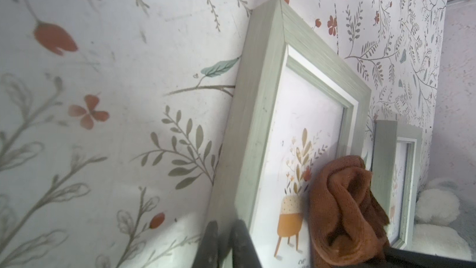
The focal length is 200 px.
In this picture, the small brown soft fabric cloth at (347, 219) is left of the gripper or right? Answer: From what I can see, right.
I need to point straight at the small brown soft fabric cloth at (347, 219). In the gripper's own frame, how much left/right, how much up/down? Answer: It's 81 mm right and 31 mm down.
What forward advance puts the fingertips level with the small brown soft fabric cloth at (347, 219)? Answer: Estimated 29 mm.
